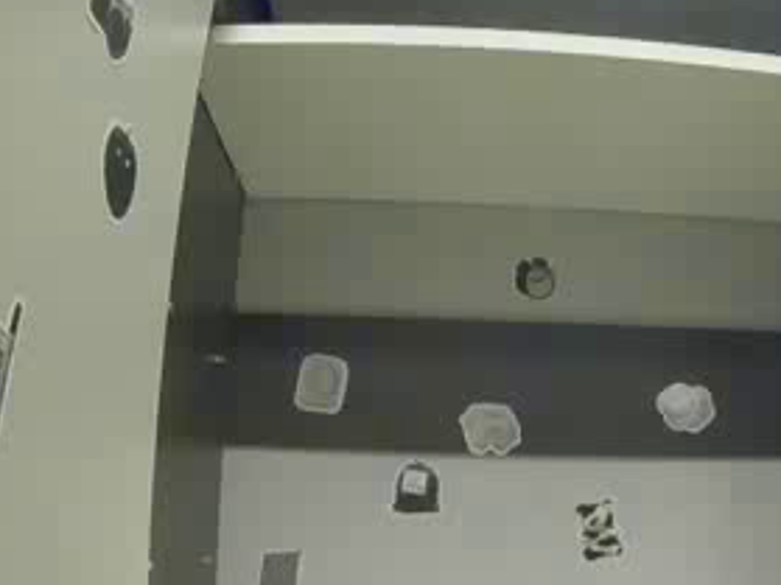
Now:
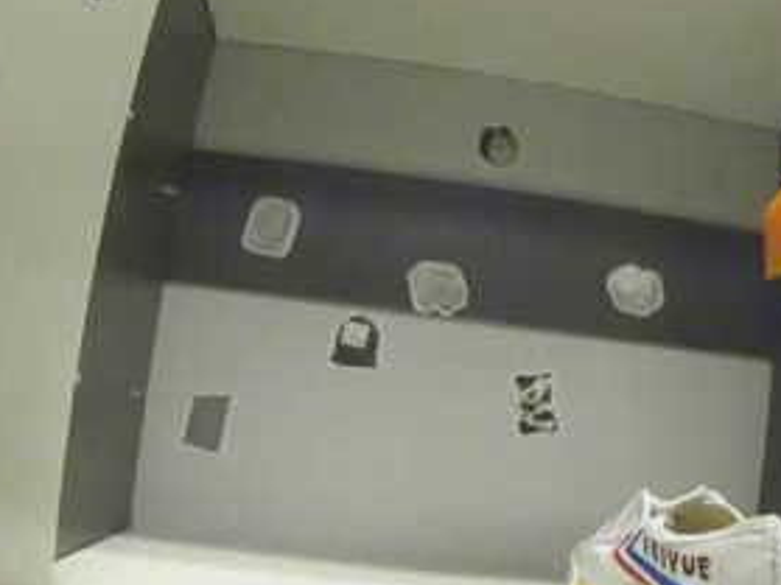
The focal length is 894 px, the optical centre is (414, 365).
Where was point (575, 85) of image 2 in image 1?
[601, 205]
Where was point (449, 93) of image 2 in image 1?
[479, 230]
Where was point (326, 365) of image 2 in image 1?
[389, 514]
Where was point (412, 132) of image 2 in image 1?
[448, 274]
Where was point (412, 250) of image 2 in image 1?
[462, 392]
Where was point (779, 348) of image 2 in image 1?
out of view
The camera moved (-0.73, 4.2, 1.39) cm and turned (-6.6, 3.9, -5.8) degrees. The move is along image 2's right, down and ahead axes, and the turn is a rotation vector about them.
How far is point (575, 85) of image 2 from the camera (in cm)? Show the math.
Match in image 1: (601, 205)
Lens distortion: too large to triangulate
Estimated depth ≈ 70.5 cm
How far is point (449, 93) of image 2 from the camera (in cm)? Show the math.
Match in image 1: (479, 230)
Lens distortion: too large to triangulate
Estimated depth ≈ 70.4 cm
